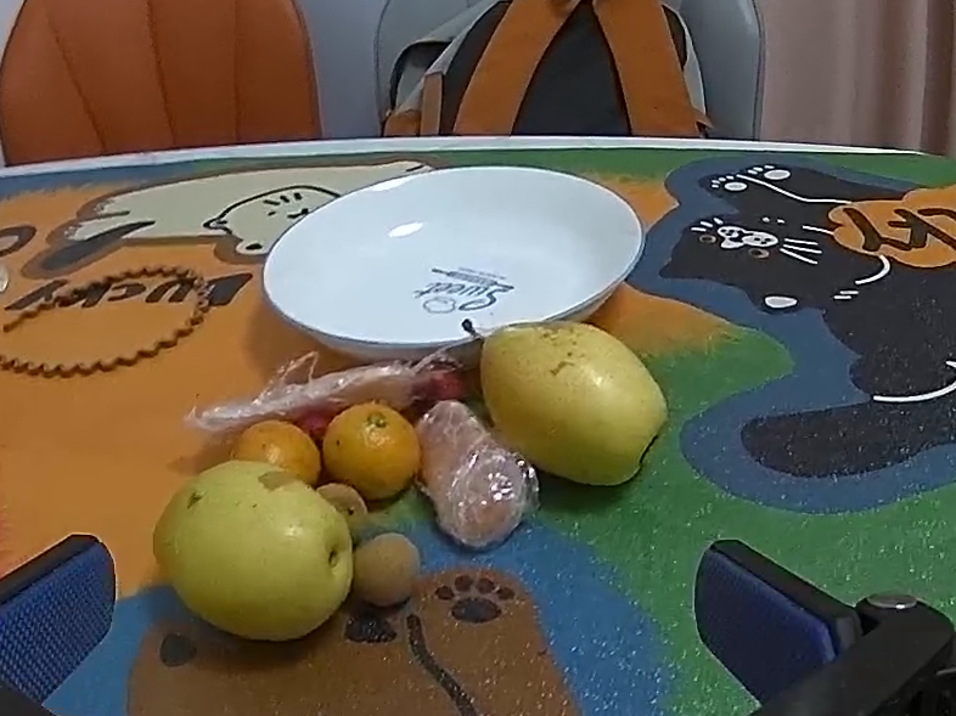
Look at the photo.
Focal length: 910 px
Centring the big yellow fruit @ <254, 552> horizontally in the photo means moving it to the right.
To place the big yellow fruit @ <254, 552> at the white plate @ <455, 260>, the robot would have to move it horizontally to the right in the image.
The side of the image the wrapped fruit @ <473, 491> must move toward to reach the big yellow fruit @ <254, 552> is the left.
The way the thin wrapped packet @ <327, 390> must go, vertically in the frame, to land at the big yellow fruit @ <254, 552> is down.
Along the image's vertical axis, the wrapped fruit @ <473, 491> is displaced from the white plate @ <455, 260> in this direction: down.
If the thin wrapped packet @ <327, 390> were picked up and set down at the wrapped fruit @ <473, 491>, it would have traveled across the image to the right.
